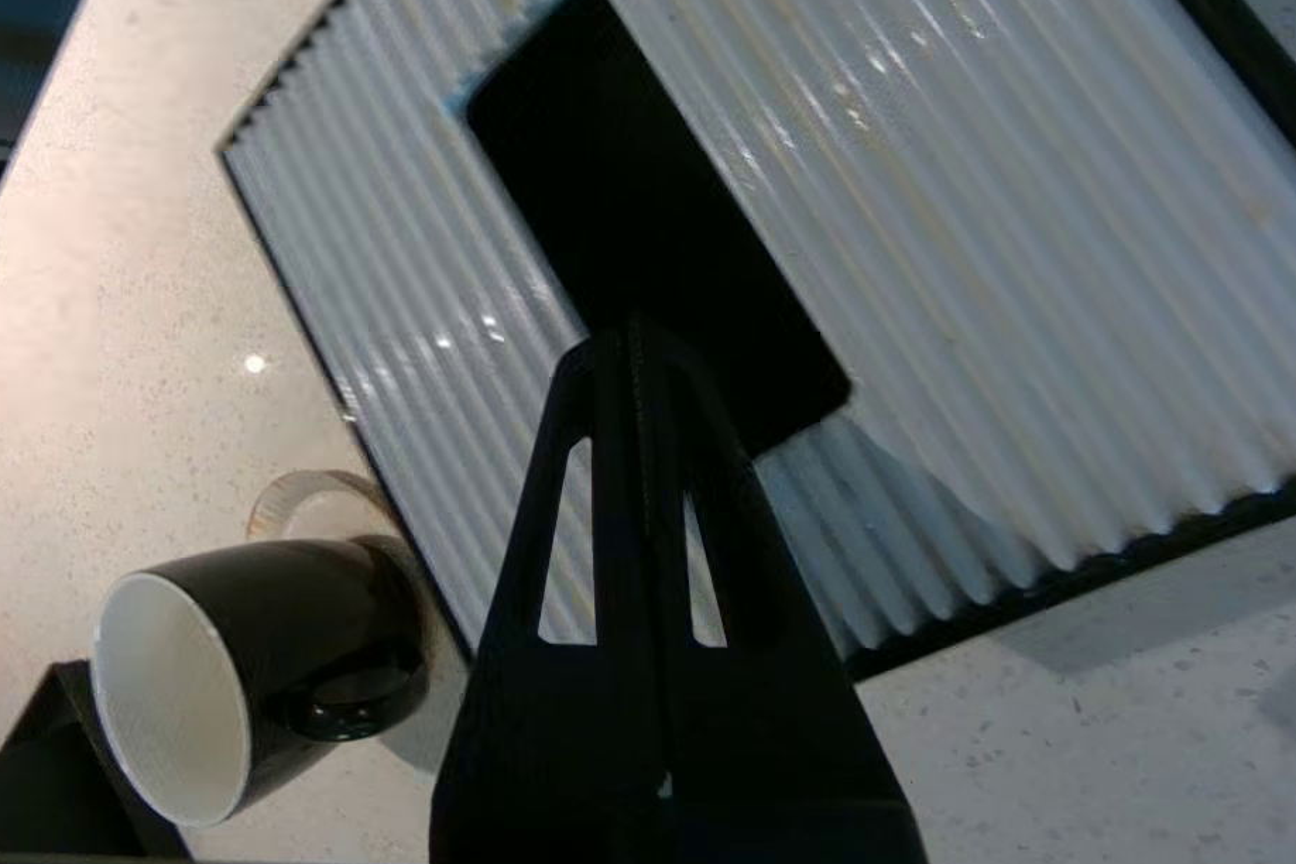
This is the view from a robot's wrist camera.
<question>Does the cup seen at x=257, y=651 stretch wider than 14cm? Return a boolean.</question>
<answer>false</answer>
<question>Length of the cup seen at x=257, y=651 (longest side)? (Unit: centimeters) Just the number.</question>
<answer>12.2</answer>
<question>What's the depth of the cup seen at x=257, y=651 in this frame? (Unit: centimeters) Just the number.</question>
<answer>29.6</answer>
